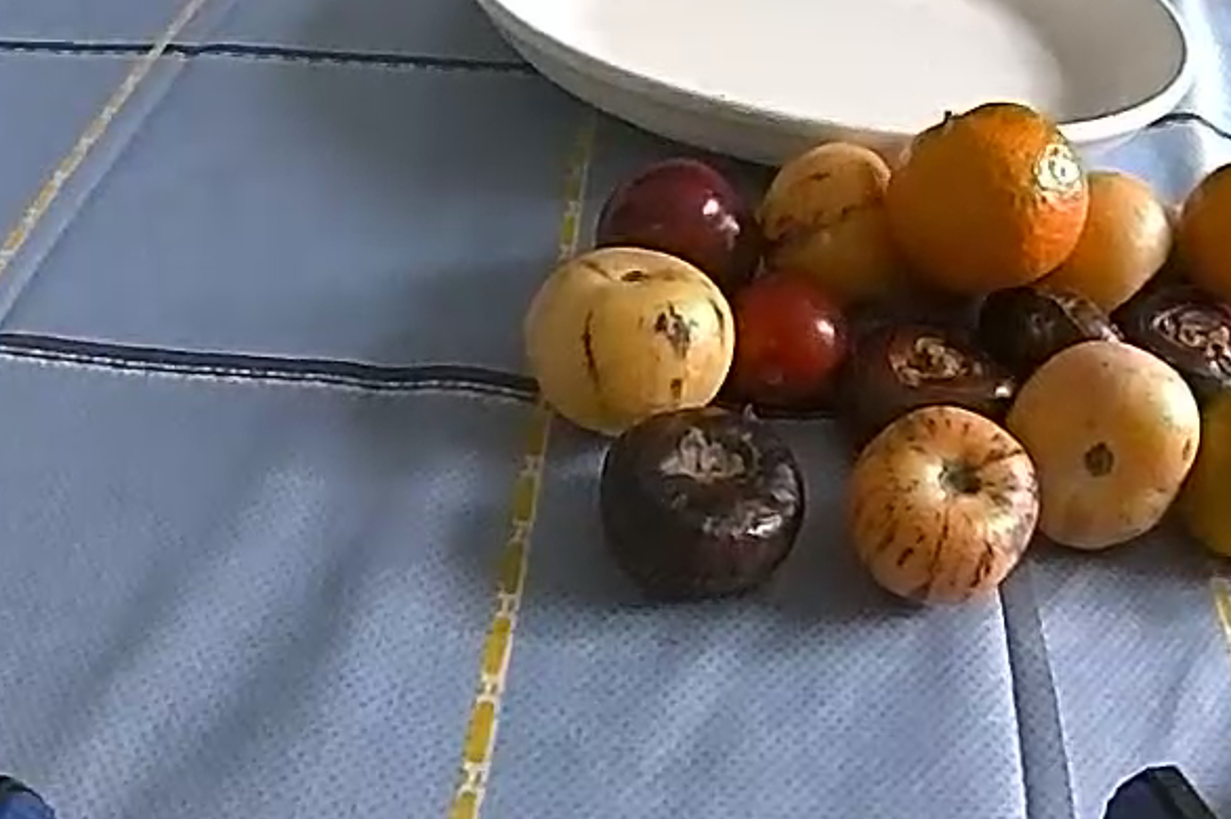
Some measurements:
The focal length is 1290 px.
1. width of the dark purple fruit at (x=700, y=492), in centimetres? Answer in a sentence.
The width of the dark purple fruit at (x=700, y=492) is 4.1 centimetres.
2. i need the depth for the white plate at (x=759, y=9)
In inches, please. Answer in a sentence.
Looking through the camera, the white plate at (x=759, y=9) is about 18.2 inches away.
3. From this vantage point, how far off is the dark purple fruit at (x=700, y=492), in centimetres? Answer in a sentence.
The dark purple fruit at (x=700, y=492) sits 25.0 centimetres from the camera.
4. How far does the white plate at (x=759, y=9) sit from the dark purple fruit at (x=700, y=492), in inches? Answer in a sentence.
The Euclidean distance from the dark purple fruit at (x=700, y=492) to the white plate at (x=759, y=9) measures 10.8 inches.
